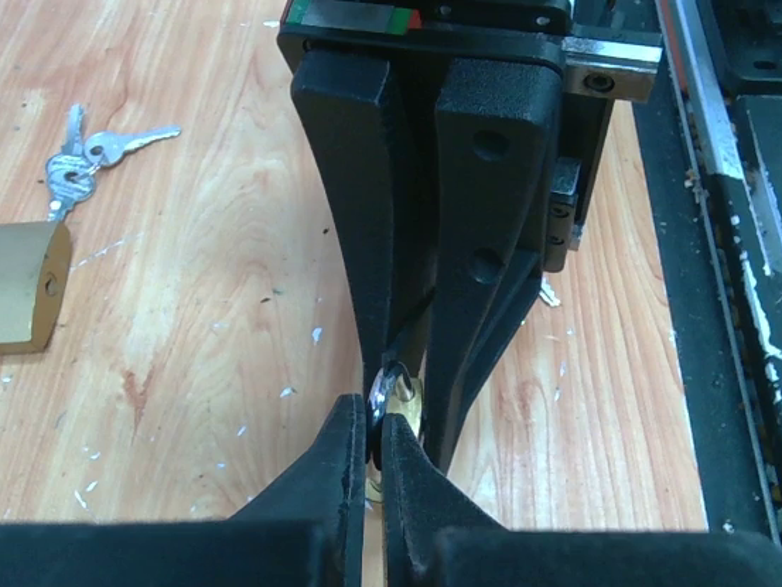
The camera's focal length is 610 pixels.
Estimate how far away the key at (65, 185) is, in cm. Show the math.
Actual span ≈ 2.0 cm
Edge pixels: (48, 187), (94, 184)
Apparent span = √((94 - 48)² + (187 - 184)²) = 46 px
Distance = focal length · actual span / apparent span = 610 · 2.0 / 46 = 26.5 cm
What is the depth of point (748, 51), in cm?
29.4
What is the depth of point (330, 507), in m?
0.086
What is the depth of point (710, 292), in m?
0.251
